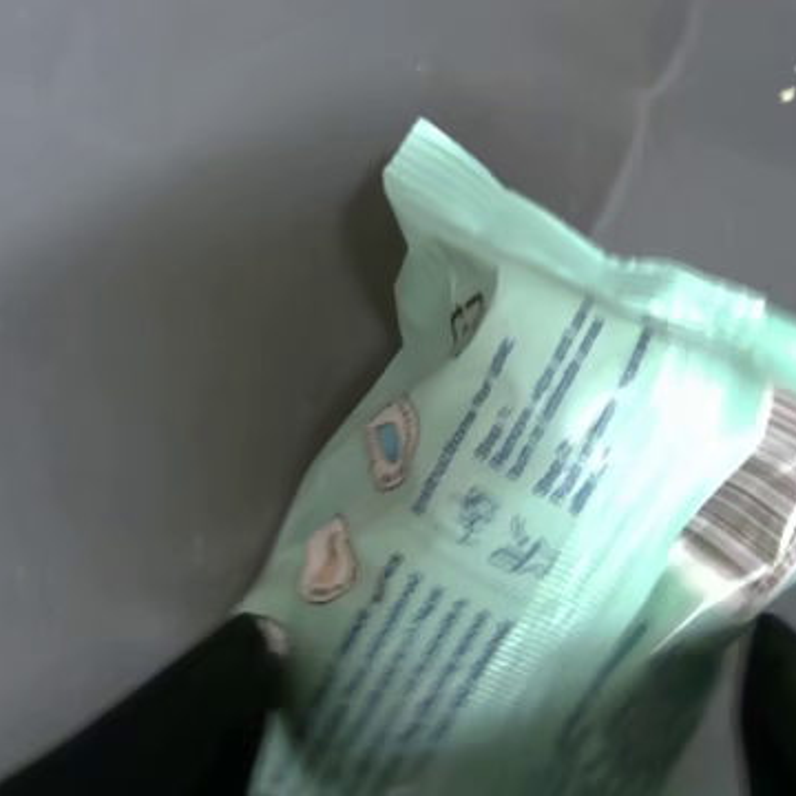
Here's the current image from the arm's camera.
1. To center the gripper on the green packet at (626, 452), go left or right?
I'm going with right.
